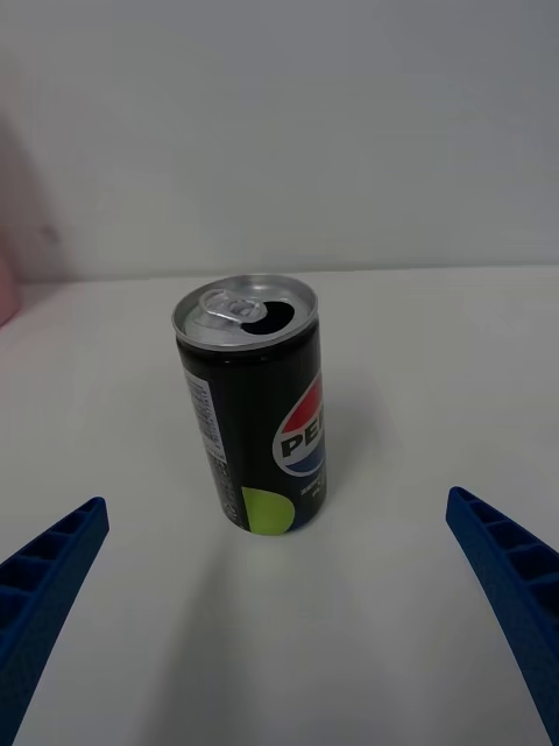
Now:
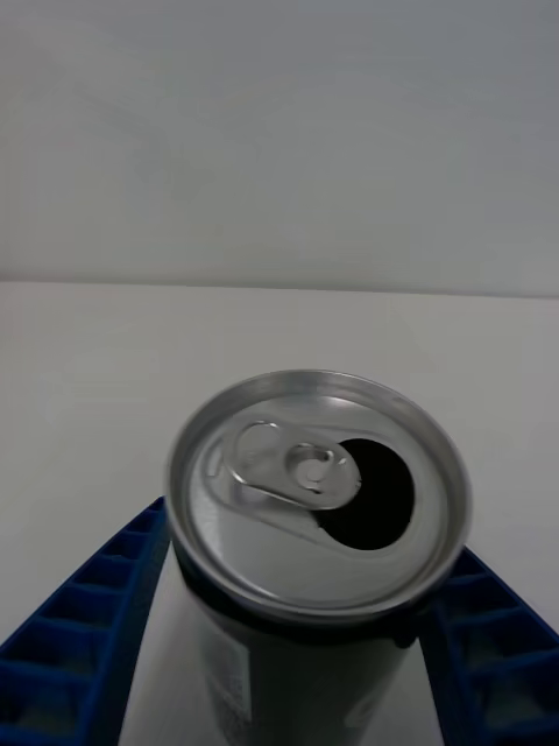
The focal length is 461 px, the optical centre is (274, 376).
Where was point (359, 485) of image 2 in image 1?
[266, 314]
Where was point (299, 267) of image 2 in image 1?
[303, 253]
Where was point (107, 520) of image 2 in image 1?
[161, 420]
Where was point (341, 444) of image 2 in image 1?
[262, 302]
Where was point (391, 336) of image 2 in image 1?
[375, 297]
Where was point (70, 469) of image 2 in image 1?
[135, 395]
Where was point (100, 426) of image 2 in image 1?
[155, 370]
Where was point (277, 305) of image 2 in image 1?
hidden
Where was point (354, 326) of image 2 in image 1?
[346, 293]
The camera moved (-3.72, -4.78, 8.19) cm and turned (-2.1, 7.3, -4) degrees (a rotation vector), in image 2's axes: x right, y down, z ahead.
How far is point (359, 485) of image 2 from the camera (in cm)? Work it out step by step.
Match in image 1: (266, 314)
Lens distortion: small
Without the rotation = (266, 314) rotated by (2.1, -7.3, 4) degrees = (212, 294)
Parallax in y = 294 - 485 = -191 px
Pixels from centre = 294 - 376 = -82 px
Depth = (focal length * move down - pixels from centre * move ahead) / parallax = (461 * (-4.78) - (-82) * 8.19) / (-191) = (-2203.58 - (-671.58)) / (-191) = -1532 / (-191) = 8.0 cm
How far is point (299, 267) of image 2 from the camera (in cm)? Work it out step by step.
Match in image 1: (303, 253)
Lens distortion: small
Without the rotation = (303, 253) rotated by (2.1, -7.3, 4) degrees = (253, 235)
Parallax in x = 253 - 299 = -46 px
Pixels from centre = 253 - 274 = -21 px
Depth = (focal length * move right - pixels from centre * move ahead) / parallax = (461 * (-3.72) - (-21) * 8.19) / (-46) = (-1714.92 - (-171.99)) / (-46) = -1542.93 / (-46) = 33.5 cm
